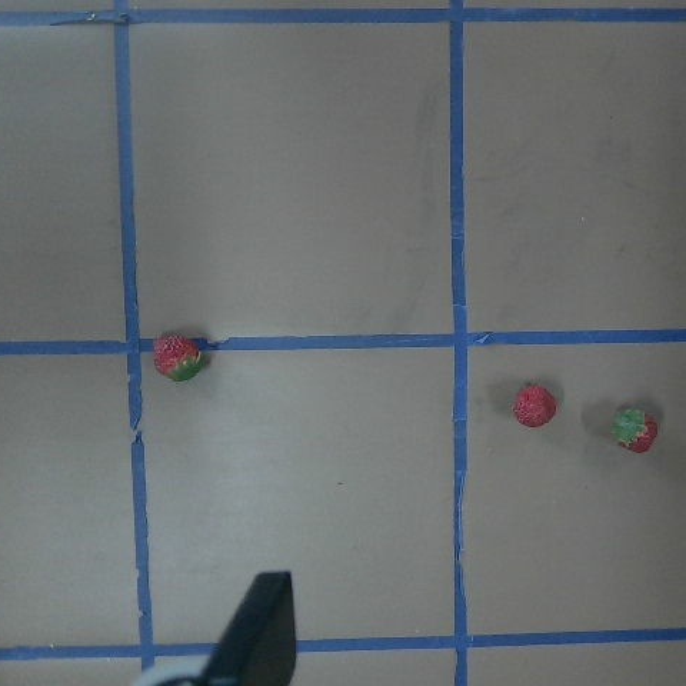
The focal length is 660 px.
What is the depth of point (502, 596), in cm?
51.8
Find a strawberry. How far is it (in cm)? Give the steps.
Pixel: (179, 358)
Endpoints: (177, 335), (181, 381)
Apparent size = √((181 - 177)² + (381 - 335)²) = 46 px
Real size ≈ 3.3 cm
Depth = focal length × real size / apparent size = 660 × 3.3 / 46 = 47.3 cm
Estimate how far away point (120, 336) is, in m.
0.492
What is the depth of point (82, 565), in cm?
50.3
